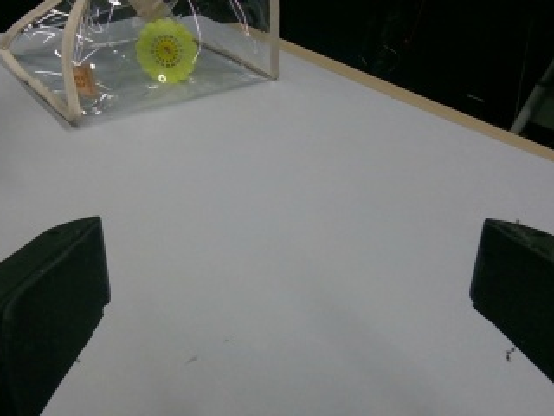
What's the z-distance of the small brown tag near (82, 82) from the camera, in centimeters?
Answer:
The camera is 33.4 cm from the small brown tag near (82, 82).
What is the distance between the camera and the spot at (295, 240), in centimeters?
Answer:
Close to 24.7 cm.
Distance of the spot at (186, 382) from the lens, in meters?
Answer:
Approximately 0.166 m.
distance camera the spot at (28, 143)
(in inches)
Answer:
The spot at (28, 143) sits about 11.6 in away.
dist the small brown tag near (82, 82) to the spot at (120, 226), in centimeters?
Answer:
About 17.8 cm, straight-line.
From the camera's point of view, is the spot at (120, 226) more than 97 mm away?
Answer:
Yes.
